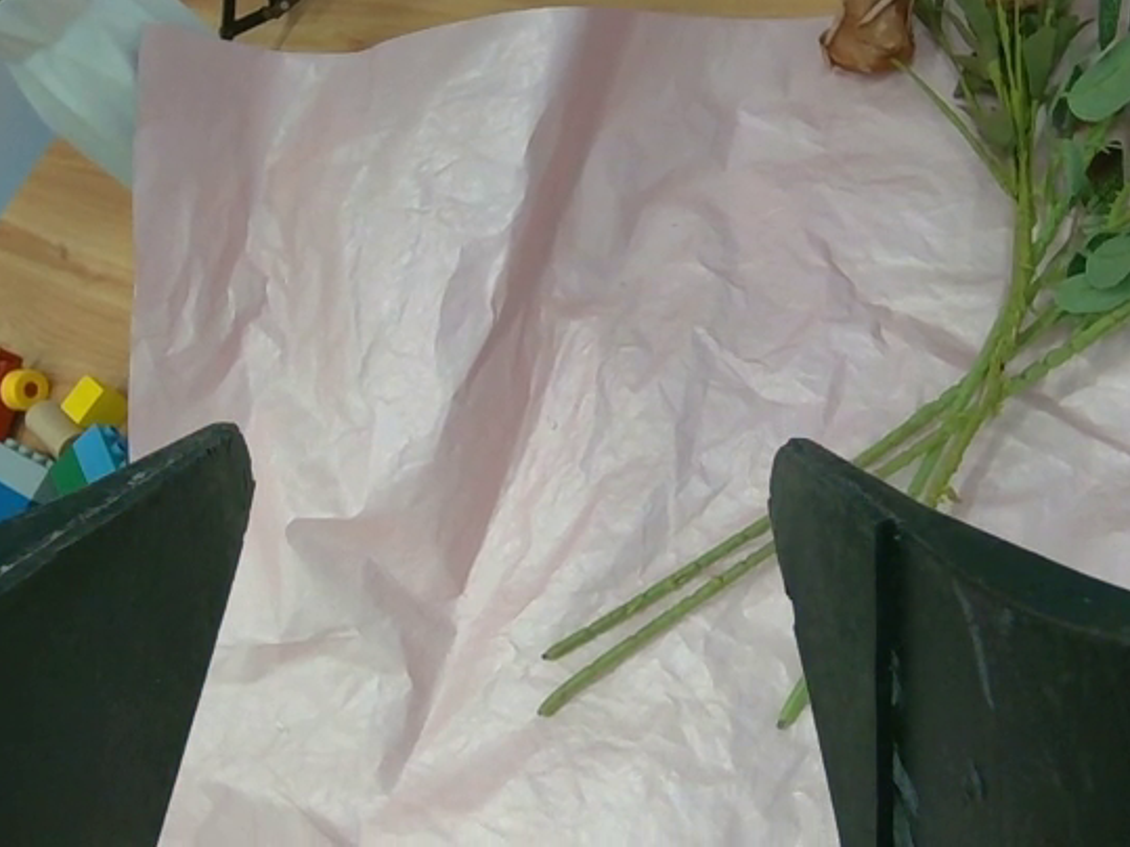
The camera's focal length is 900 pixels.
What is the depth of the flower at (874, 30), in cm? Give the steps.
Physical size: about 3.7 cm
Edge pixels: (829, 30), (910, 30)
Size in the image = 910 - 829 = 81 px
Depth = focal length * physical size / size in the image = 900 * 3.7 / 81 = 41.1 cm
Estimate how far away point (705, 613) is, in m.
0.361
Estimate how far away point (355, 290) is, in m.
0.393
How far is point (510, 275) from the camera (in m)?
0.392
